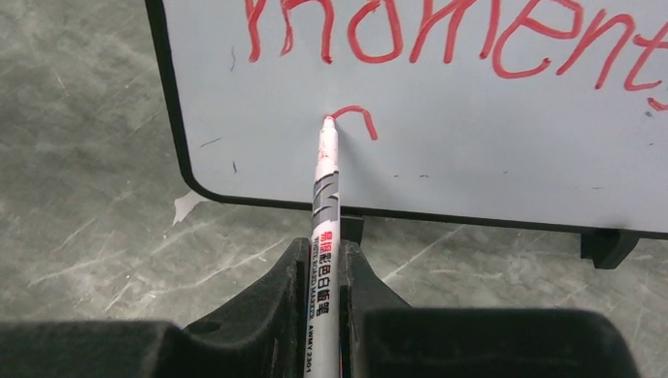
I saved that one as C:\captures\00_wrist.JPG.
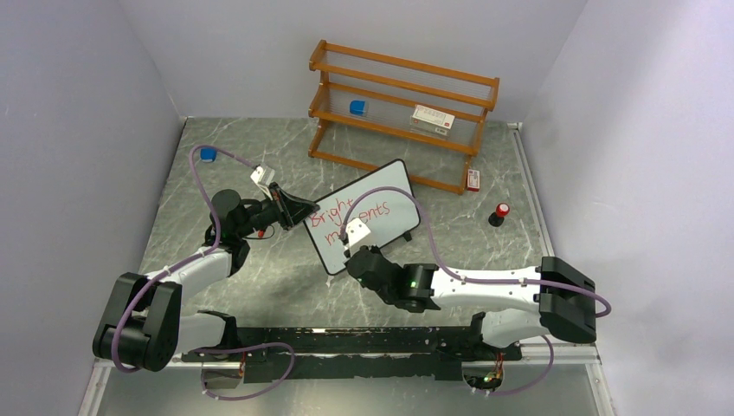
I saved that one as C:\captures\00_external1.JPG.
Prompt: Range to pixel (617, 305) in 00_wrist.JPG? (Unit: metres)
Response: 0.260 m

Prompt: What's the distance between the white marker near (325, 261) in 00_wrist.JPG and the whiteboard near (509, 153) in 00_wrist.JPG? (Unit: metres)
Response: 0.111 m

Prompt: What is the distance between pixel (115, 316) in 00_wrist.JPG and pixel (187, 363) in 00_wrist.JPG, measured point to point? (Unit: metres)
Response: 0.218 m

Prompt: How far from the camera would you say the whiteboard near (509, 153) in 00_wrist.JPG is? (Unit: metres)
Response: 0.194 m

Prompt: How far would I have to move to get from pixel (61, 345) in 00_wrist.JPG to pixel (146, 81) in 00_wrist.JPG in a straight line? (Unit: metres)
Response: 0.246 m

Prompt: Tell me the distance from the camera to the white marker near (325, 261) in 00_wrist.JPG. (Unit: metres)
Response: 0.134 m

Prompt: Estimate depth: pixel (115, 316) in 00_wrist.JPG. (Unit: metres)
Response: 0.231 m

